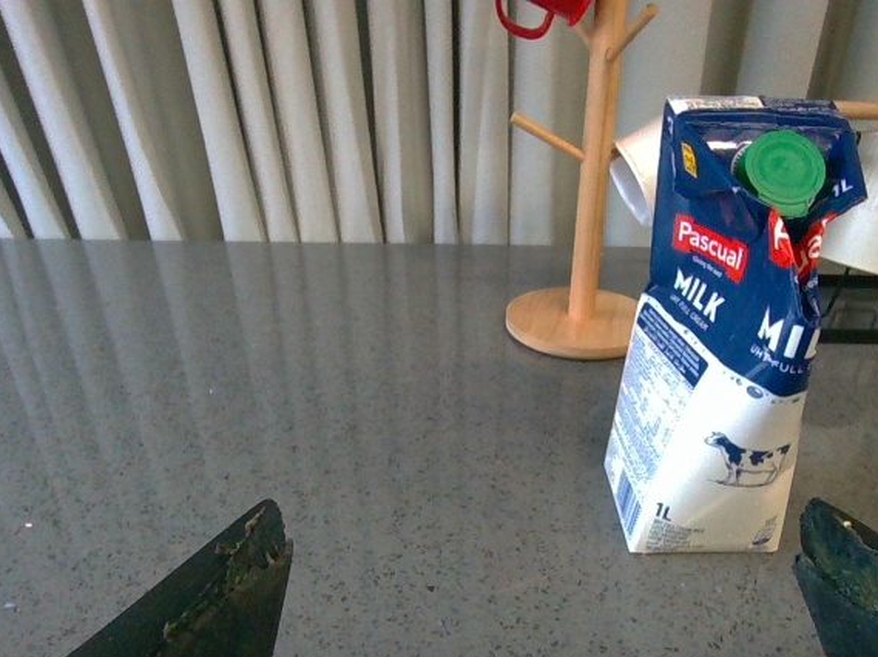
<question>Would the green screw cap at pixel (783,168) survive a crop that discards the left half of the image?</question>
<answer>yes</answer>
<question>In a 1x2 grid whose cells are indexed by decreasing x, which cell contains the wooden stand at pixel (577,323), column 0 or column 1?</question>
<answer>column 0</answer>
